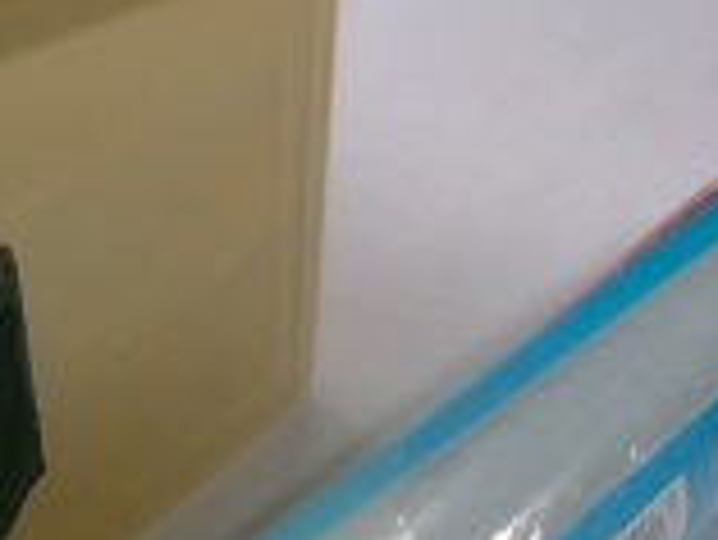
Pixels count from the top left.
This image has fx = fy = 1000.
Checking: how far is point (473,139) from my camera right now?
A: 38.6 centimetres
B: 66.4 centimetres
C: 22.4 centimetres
A
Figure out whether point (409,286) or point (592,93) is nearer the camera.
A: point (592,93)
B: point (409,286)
B
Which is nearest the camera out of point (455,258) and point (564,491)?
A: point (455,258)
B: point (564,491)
B
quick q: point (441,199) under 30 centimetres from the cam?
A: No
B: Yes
A
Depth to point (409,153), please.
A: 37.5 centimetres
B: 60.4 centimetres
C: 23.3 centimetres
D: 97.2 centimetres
A
